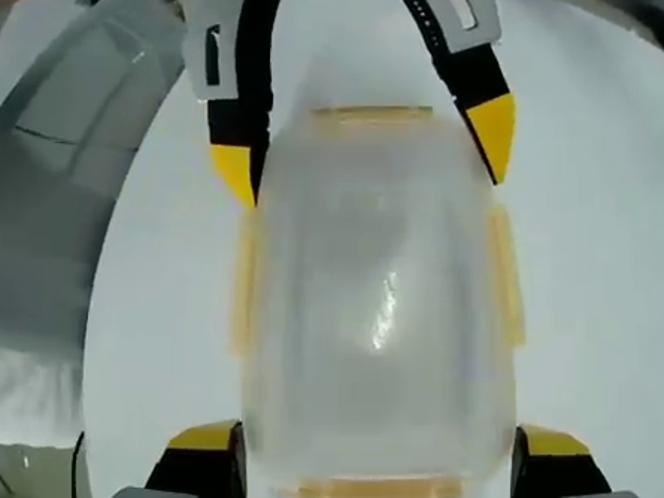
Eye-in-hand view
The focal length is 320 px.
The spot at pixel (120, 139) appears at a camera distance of 0.312 m.
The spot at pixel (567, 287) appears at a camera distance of 0.172 m.
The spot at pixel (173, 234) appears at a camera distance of 0.232 m.
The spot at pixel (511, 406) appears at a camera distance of 0.151 m.
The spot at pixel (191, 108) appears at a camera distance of 0.292 m.
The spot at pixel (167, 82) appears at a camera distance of 0.333 m.
